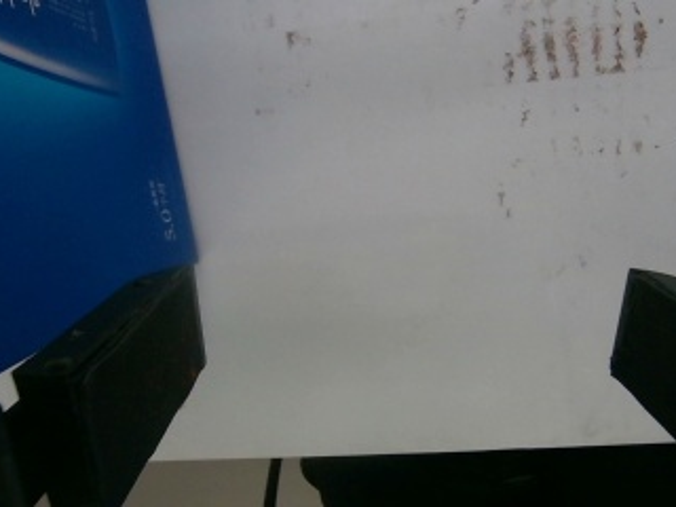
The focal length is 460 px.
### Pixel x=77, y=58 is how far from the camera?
18.9 centimetres

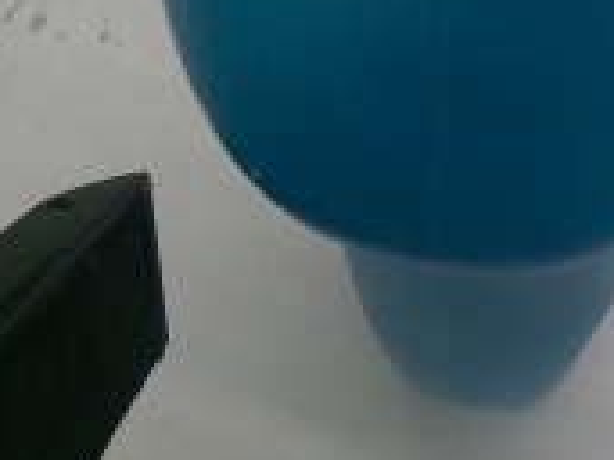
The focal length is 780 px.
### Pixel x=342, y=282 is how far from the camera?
20.3 centimetres

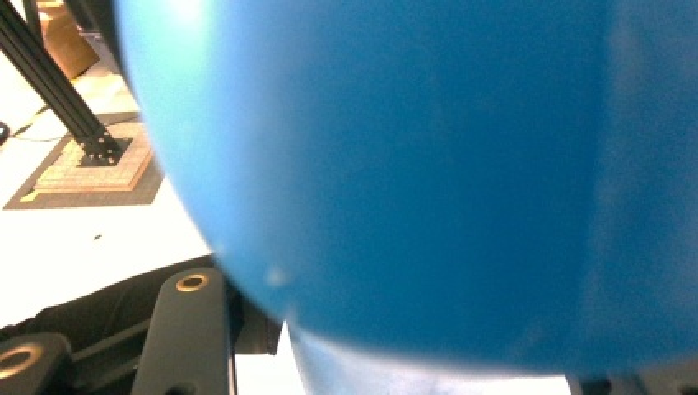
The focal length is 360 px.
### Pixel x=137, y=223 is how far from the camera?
116.9 centimetres

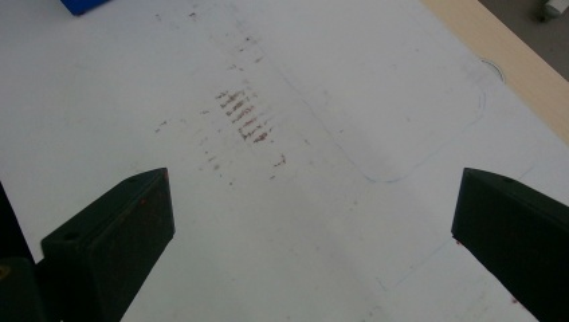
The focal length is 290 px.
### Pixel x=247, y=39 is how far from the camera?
34.1 centimetres

